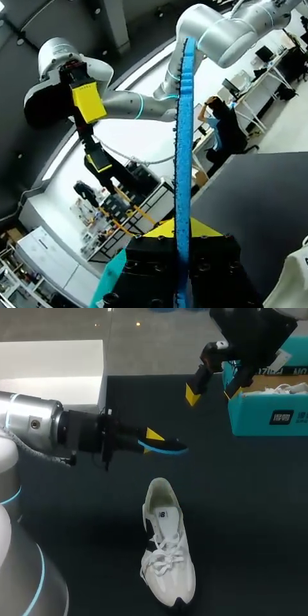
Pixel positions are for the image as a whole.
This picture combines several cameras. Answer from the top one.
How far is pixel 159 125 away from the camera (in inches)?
131.06

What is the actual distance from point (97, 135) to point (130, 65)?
1.558 m

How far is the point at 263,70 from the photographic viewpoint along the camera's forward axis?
2.737 metres

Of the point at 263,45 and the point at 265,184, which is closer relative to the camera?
the point at 265,184

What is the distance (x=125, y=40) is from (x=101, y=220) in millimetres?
3547

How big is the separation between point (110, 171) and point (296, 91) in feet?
12.800

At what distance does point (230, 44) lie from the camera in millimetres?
287

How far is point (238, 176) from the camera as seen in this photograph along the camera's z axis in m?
0.711

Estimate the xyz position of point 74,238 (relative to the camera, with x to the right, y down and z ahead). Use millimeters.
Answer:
(-1835, 1821, 3049)

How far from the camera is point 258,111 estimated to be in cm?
324.3

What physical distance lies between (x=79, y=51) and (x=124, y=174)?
2242 millimetres

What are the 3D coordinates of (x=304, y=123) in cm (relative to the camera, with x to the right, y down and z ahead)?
(203.7, -45.3, 156.9)

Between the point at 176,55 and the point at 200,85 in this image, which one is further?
the point at 200,85

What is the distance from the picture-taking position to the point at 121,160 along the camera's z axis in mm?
3250

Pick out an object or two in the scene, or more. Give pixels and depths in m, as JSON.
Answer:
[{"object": "insole", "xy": [184, 144], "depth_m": 0.063}]

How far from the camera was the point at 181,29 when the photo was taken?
32.7 centimetres

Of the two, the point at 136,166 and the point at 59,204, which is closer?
the point at 136,166

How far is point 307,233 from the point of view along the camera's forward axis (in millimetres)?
210
